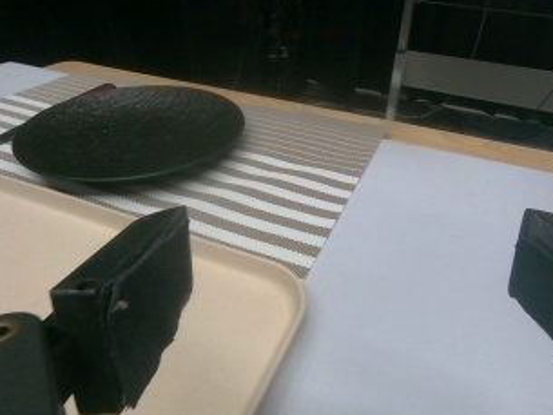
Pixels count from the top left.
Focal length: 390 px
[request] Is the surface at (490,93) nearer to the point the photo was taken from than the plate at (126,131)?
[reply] no
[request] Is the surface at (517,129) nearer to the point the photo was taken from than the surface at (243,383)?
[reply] no
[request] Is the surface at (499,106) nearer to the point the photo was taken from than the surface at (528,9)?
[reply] no
